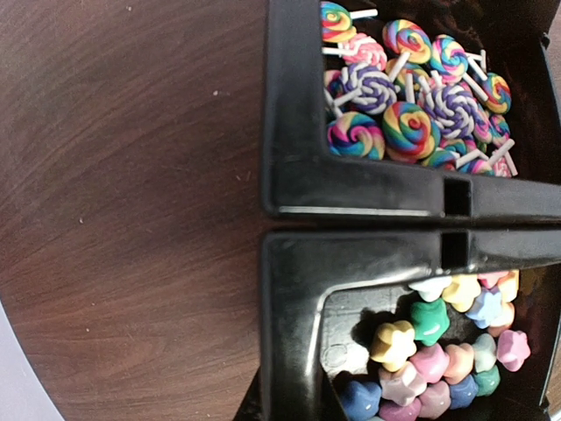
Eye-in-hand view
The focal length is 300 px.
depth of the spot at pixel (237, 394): 19 cm.
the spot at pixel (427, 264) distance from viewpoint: 5 cm.
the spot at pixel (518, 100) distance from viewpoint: 13 cm.
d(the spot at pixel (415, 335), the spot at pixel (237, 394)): 14 cm.
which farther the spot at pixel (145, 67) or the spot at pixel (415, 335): The spot at pixel (145, 67).
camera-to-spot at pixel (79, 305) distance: 18 cm.
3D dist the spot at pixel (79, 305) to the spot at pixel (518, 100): 34 cm.
